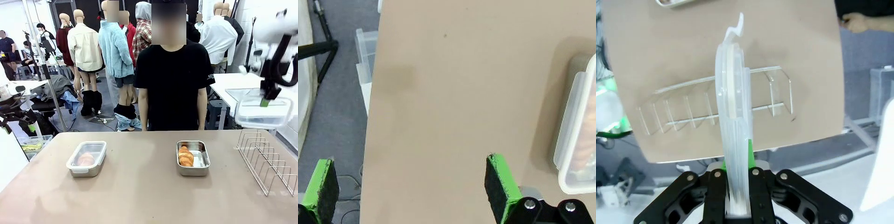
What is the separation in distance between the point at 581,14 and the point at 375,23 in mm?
958

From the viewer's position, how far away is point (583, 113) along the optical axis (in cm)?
29.5

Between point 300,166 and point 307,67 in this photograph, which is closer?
point 307,67

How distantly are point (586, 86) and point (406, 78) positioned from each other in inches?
8.12

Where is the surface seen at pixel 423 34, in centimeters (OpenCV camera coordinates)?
(-2.6, -8.7, 29.7)

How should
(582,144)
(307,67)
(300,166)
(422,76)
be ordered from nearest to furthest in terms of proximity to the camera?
(422,76) < (582,144) < (307,67) < (300,166)

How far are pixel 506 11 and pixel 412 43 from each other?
0.116m

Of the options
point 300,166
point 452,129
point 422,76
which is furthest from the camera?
point 300,166

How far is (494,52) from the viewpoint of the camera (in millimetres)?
316

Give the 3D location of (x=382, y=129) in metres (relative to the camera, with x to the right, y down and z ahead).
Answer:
(-0.077, 0.022, 0.326)

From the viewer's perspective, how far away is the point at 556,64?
333mm

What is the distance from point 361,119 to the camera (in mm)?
1210

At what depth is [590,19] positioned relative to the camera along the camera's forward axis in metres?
0.321

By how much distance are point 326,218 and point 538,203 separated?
9.2 centimetres

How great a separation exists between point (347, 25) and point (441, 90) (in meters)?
0.945

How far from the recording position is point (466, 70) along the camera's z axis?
1.043ft

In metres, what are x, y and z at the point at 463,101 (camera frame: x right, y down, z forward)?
(0.020, -0.013, 0.329)

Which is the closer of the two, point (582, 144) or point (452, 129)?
point (452, 129)

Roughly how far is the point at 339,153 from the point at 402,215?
987 millimetres

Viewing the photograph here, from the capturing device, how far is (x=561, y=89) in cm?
34.5

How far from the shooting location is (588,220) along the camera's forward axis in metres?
0.091

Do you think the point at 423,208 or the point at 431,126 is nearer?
the point at 431,126

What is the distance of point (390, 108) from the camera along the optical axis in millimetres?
318
